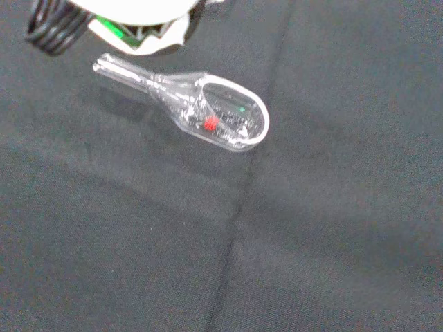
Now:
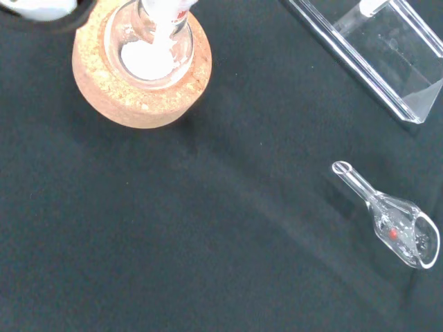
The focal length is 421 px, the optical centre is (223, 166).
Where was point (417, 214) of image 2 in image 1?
[204, 79]
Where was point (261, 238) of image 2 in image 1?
[3, 168]
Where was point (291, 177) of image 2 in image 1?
[45, 94]
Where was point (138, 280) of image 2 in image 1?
out of view
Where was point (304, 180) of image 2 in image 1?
[65, 94]
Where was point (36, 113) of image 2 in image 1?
out of view
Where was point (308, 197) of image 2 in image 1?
[74, 110]
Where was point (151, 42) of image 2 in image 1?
out of view
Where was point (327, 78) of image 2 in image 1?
out of view
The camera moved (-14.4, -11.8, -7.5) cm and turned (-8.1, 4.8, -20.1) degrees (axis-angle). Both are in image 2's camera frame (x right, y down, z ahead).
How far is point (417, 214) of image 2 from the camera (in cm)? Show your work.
Same point in image 1: (204, 79)
Lens distortion: small
Without the rotation = (204, 79) rotated by (8.1, -4.8, 20.1) degrees = (211, 8)
Shift in x = 211 - 417 = -206 px
Pixels from centre = 211 - 223 = -12 px
Depth = (focal length * move right - pixels from centre * move ahead) / shift = (421 * (-14.4) - (-12) * (-7.5)) / (-206) = (-6062.4 - 90) / (-206) = -6152.4 / (-206) = 29.9 cm
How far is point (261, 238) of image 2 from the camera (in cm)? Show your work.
Same point in image 1: (3, 168)
Lens distortion: small
Without the rotation = (3, 168) rotated by (8.1, -4.8, 20.1) degrees = (-25, 20)
Shift in x = -25 - 261 = -286 px
Pixels from centre = -25 - 223 = -248 px
Depth = (focal length * move right - pixels from centre * move ahead) / shift = (421 * (-14.4) - (-248) * (-7.5)) / (-286) = (-6062.4 - 1860) / (-286) = -7922.4 / (-286) = 27.7 cm
